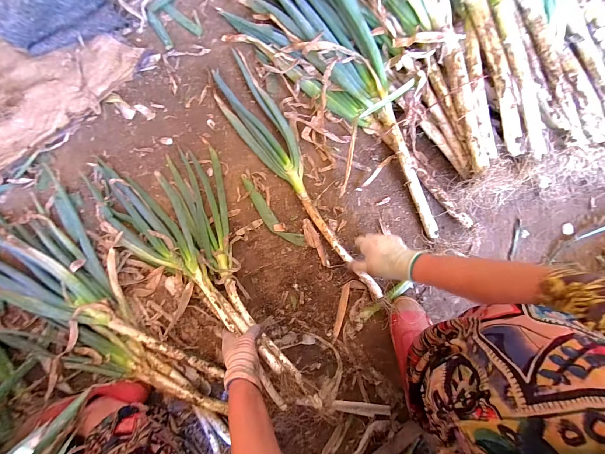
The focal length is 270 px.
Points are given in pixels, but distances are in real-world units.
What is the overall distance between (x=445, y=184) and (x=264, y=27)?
0.616 meters

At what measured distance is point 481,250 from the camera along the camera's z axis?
62.3 centimetres

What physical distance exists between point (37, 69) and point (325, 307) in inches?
39.40

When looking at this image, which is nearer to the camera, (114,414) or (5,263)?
(114,414)

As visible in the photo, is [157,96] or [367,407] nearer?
[367,407]

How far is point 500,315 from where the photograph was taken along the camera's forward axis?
0.250 m

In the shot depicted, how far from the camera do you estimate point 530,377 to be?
19.7 centimetres

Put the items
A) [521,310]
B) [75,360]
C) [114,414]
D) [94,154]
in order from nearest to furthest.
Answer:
[521,310] < [114,414] < [75,360] < [94,154]

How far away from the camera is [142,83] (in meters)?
0.722

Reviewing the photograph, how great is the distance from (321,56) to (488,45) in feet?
1.128

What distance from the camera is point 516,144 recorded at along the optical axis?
1.801 feet

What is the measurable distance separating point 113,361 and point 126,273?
19.6 cm

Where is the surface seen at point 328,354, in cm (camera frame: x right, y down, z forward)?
(5.9, 29.4, 61.6)

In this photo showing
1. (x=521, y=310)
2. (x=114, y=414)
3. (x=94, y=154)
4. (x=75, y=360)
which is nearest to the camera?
(x=521, y=310)

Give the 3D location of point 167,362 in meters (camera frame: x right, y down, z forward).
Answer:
(-0.304, 0.306, 0.602)

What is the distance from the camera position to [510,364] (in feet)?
0.686

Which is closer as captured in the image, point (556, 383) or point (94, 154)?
point (556, 383)

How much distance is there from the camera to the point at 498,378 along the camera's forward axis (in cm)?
21.4

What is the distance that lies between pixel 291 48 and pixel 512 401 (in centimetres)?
77.5

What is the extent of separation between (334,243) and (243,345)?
292mm

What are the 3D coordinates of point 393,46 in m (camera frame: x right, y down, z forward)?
(0.205, -0.405, 0.601)

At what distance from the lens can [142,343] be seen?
0.592m

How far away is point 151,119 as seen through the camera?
2.322 ft
